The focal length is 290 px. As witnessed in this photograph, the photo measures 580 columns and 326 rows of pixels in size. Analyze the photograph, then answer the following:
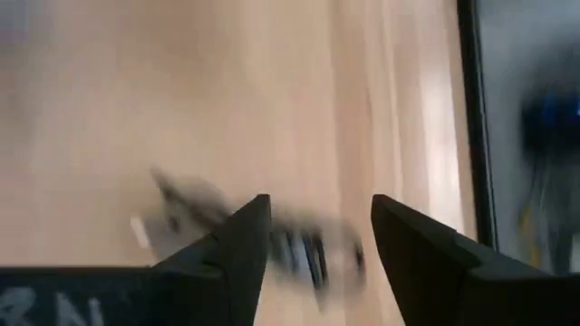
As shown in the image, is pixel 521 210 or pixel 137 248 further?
pixel 521 210

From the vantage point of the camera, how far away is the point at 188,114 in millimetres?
223

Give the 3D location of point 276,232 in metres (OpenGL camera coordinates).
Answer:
(-0.011, -0.059, -0.254)

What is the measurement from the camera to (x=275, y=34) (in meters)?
0.270

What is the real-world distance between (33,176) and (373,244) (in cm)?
19.6

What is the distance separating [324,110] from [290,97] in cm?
4.1

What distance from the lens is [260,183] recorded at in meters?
0.250

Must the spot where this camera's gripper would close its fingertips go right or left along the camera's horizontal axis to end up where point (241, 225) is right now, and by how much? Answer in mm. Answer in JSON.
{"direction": "left", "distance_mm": 24}

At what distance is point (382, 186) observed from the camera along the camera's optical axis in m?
0.327

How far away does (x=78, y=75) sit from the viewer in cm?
18.8

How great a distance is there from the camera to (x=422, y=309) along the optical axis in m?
0.069

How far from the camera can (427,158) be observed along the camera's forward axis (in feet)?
1.217

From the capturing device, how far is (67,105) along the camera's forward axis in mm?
184

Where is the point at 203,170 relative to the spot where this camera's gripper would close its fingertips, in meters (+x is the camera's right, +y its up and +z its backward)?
(-0.077, 0.013, -0.116)

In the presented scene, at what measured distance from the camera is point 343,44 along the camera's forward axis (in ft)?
1.033

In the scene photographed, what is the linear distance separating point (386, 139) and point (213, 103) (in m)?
0.201

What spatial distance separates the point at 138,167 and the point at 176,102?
0.055m

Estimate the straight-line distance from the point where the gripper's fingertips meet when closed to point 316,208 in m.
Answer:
0.171

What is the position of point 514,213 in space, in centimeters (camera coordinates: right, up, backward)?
(29.3, -6.5, -38.0)

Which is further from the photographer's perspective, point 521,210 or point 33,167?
point 521,210

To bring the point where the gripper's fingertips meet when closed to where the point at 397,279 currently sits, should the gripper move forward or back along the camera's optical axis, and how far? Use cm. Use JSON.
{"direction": "back", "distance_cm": 2.7}

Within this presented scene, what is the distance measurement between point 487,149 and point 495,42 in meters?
0.158

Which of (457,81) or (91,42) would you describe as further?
(457,81)

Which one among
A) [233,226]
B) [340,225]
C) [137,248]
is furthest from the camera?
[340,225]

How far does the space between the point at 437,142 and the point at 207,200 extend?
1.013 feet

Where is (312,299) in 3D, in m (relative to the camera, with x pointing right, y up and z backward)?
(0.020, -0.123, -0.266)

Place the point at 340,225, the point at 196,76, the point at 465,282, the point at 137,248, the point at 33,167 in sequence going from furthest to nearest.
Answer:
the point at 340,225 > the point at 196,76 > the point at 137,248 > the point at 33,167 > the point at 465,282
